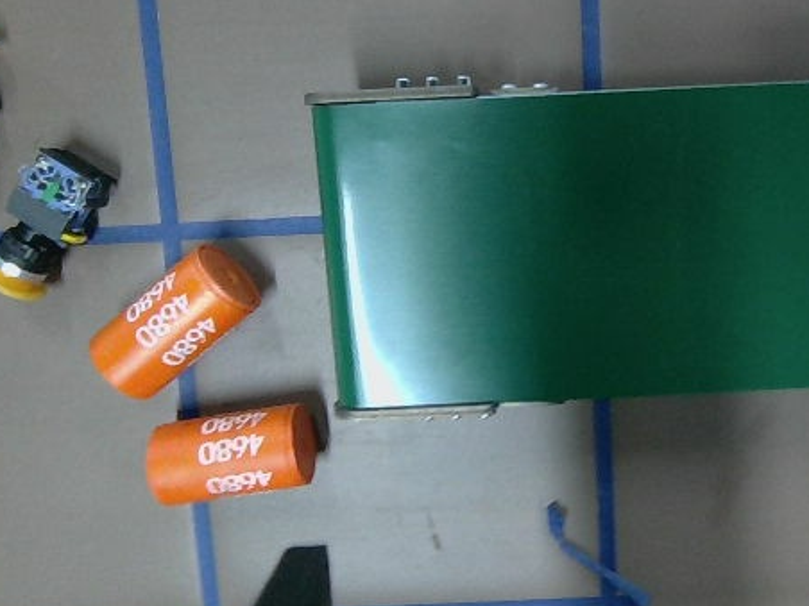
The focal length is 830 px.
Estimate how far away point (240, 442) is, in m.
0.441
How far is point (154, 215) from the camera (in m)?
0.467
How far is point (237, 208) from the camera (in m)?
0.466
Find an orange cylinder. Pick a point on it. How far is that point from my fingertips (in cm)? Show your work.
Where the fingertips would meet: pixel (587, 552), depth ≈ 16.0 cm
Orange cylinder: pixel (206, 295), depth ≈ 42.6 cm
Ahead = object depth - fingertip depth = 42.6 - 16.0 = 26.6 cm
Right of the fingertips ≈ -17.6 cm
Down from the fingertips ≈ -3.5 cm
Total distance = √(ahead² + right² + down²) = √(26.6² + (-17.6)² + (-3.5)²) = 32.1 cm
